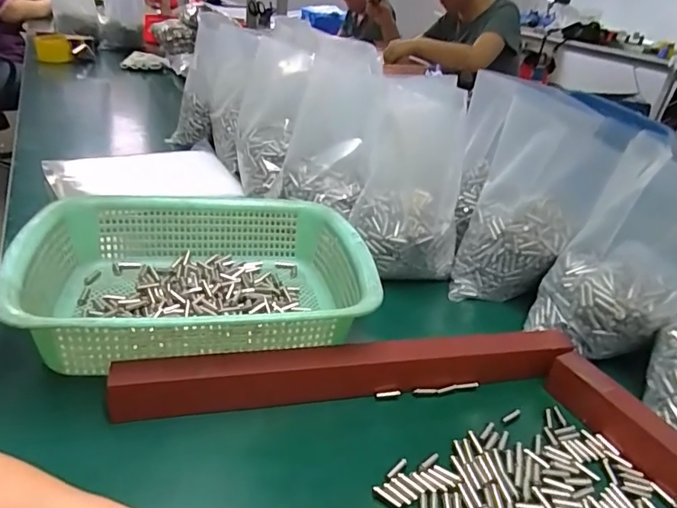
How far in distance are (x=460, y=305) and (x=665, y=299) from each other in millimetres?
205

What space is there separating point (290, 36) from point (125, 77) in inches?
28.53

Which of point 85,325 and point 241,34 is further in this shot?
point 241,34

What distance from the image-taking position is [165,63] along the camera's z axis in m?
1.40

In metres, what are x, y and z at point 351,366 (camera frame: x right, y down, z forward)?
(0.010, 0.091, 0.404)

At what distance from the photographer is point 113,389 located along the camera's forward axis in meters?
0.35

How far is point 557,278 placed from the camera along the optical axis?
508mm

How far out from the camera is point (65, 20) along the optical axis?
1.56 m

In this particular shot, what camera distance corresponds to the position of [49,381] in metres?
0.38

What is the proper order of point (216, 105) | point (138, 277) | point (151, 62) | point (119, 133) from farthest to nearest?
point (119, 133)
point (151, 62)
point (216, 105)
point (138, 277)

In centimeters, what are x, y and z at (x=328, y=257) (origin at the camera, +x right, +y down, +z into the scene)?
(-1.2, 0.4, 56.9)

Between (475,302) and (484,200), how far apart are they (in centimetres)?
12.0

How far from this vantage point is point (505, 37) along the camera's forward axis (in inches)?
58.15

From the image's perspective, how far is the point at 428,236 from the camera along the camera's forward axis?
1.794ft

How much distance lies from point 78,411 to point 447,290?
403 mm

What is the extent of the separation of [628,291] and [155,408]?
42.6cm

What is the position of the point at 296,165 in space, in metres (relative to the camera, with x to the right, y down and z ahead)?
(-0.054, -0.114, 0.637)

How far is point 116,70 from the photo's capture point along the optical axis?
1.36 metres

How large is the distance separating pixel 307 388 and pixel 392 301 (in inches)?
8.42

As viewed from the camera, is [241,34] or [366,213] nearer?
[366,213]

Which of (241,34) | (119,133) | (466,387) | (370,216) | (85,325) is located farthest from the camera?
(119,133)

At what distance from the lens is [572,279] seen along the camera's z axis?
491 mm
